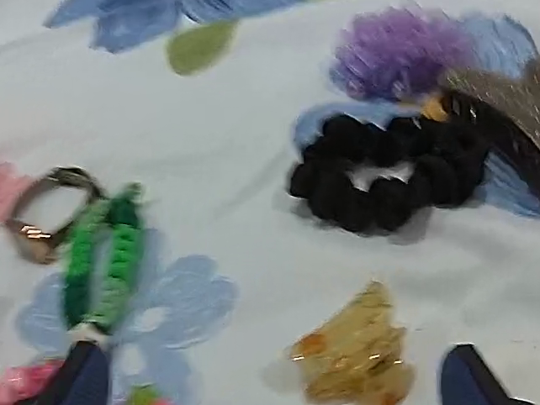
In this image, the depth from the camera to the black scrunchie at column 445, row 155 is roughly 21.4 cm.
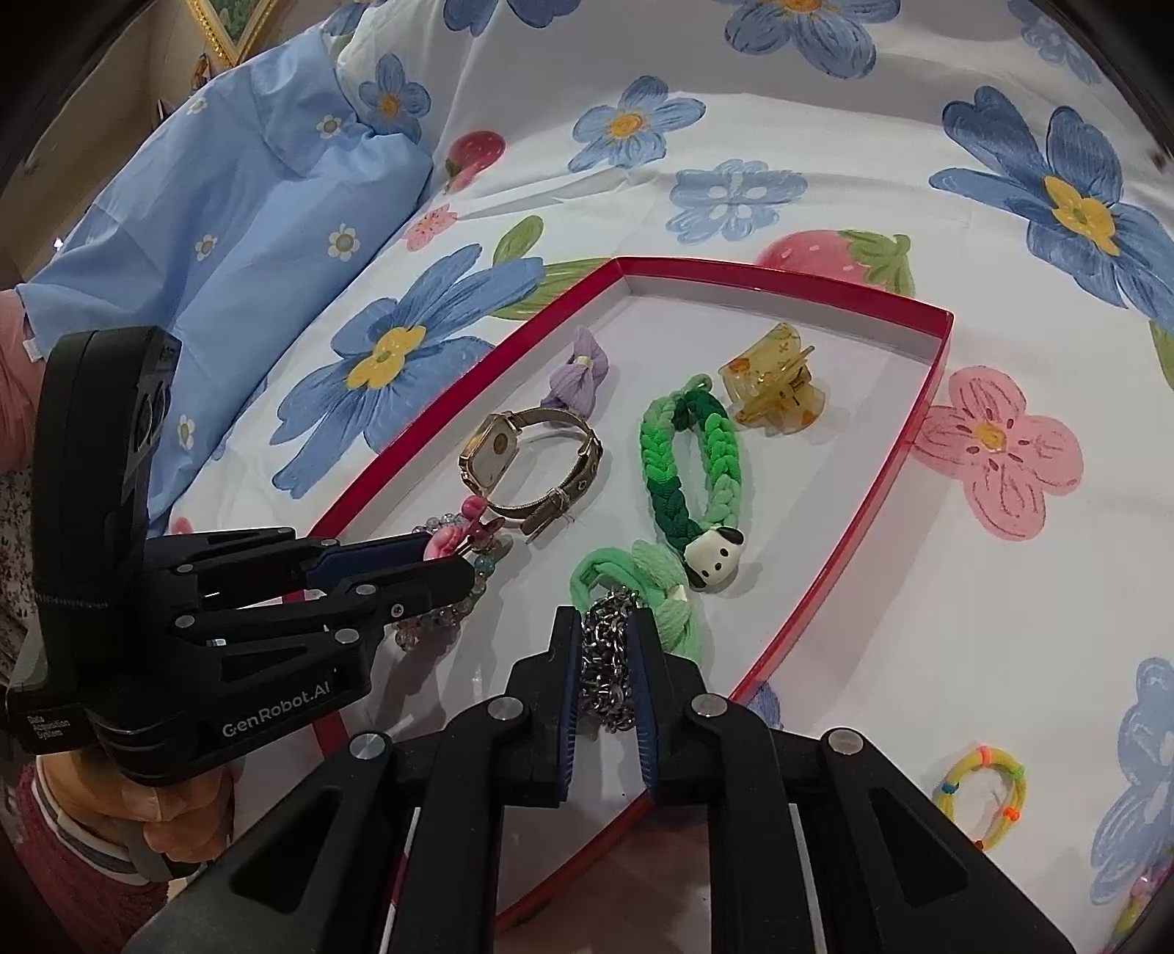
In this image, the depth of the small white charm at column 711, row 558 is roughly 13.4 cm.
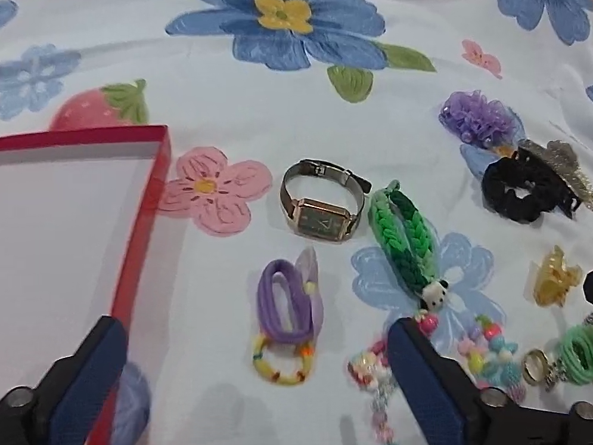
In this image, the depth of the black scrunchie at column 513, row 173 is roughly 25.6 cm.
